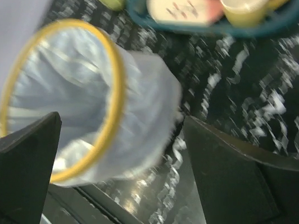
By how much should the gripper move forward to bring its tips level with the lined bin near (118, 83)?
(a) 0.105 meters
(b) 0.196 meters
a
